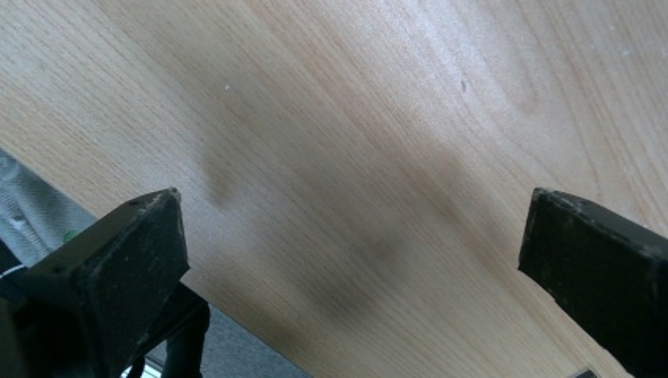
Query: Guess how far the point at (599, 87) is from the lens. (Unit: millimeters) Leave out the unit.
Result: 100
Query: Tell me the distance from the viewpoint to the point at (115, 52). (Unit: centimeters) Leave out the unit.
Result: 9.2
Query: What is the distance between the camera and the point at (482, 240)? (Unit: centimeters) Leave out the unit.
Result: 11.4
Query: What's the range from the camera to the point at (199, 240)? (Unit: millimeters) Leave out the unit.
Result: 111
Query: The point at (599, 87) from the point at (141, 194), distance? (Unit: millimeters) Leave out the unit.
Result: 141
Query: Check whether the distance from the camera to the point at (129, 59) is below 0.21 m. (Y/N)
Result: Y
